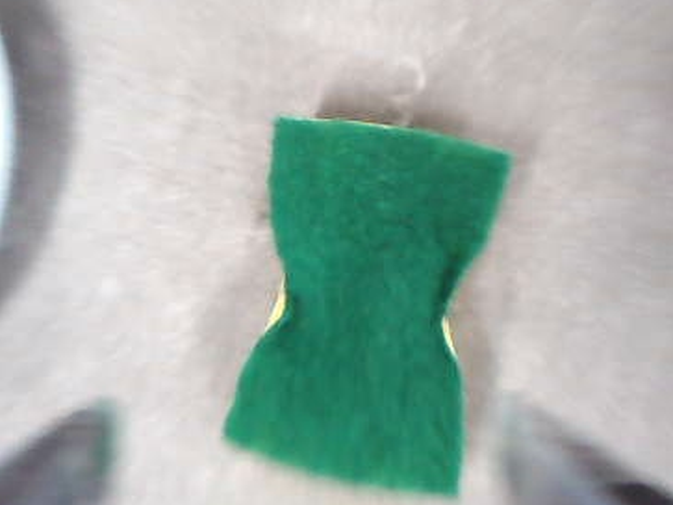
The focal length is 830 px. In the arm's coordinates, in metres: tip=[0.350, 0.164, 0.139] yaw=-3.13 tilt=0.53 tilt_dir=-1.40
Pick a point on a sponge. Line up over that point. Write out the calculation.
Sponge: at (304, 435)
Where the gripper would land: (336, 404)
Error right in the picture: about -0.008 m
Error up in the picture: about -0.008 m
Picture right, in the arm's axes = (cos(yaw), sin(yaw)) = (cos(-3.13), sin(-3.13)) = (-1.000, -0.012)
Picture up, in the arm's axes = (-sin(yaw), cos(yaw)) = (0.012, -1.000)
Move = error right * picture right + error up * picture up = -0.008 * (-1.000, -0.012) + (-0.008) * (0.012, -1.000) = (0.008, 0.008) m
Goal = tip + move = (0.350, 0.164) + (0.008, 0.008) = (0.358, 0.172) m
Length of the move = sqrt(0.008^2 + 0.008^2) = 0.011 m
Already lined up (within 0.02 m)? 0.011 < 0.02, so yes
